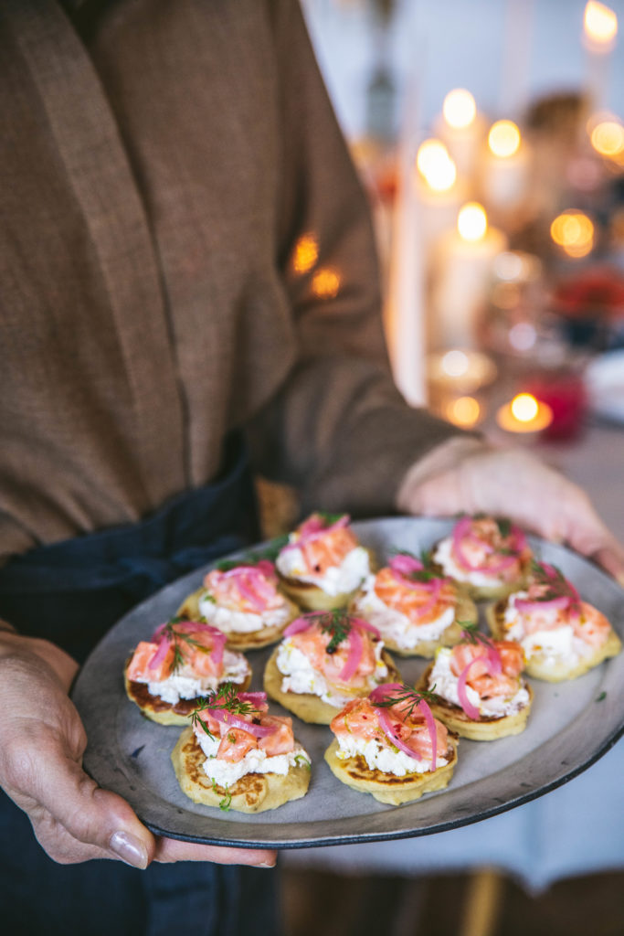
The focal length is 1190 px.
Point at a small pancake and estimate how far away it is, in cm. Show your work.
Pixel: (242, 788)
Edge pixels: (173, 767), (304, 794)
Apparent size = √((304 - 173)² + (794 - 767)²) = 134 px
True size ≈ 6.1 cm
Depth = focal length × true size / apparent size = 1190 × 6.1 / 134 = 54.2 cm
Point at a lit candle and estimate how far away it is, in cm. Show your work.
Pixel: (462, 277)
Edge pixels: (447, 346), (477, 204)
Apparent size = √((477 - 447)² + (346 - 204)²) = 145 px
True size ≈ 15.5 cm
Depth = focal length × true size / apparent size = 1190 × 15.5 / 145 = 127.2 cm
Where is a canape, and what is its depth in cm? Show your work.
Pixel: (239, 754)
Edge pixels: (185, 728), (308, 785)
Apparent size = √((308 - 185)² + (785 - 728)²) = 136 px
True size ≈ 6.3 cm
Depth = focal length × true size / apparent size = 1190 × 6.3 / 136 = 55.1 cm
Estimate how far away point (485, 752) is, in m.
0.565
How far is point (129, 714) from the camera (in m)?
0.589
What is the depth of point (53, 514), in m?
0.631
